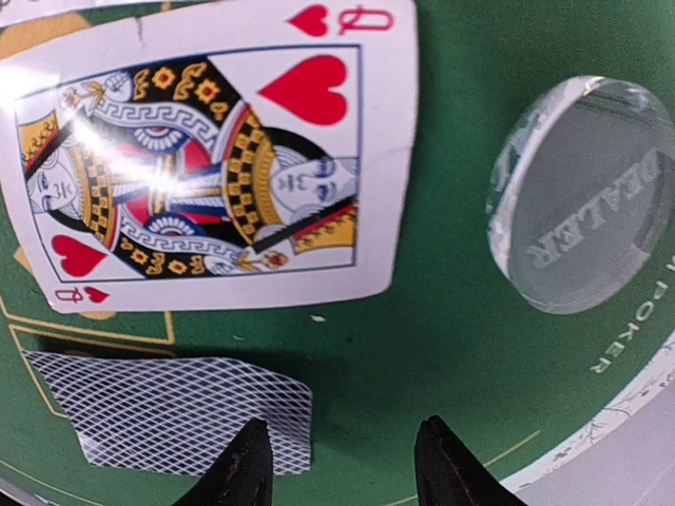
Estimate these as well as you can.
Give the depth of point (134, 357) relative to the camera. Answer in centimeters.

About 8.2 centimeters.

Which one is farther, camera-wise: point (564, 433) or point (258, 206)?

Point (564, 433).

Depth of point (142, 240) from the viewer (centimeters)?

About 6.5 centimeters.

Work out how far point (152, 25) is from the camera's viewpoint. Answer in centimeters.

About 4.7 centimeters.

Camera distance of point (224, 235) (centimeters)?

About 6.6 centimeters.

How far back from the lens is point (468, 139) (centimeters)?

About 6.5 centimeters.

Measure the straight-line distance from point (142, 240) to point (134, 357). Answer in centimeters.

About 3.8 centimeters.

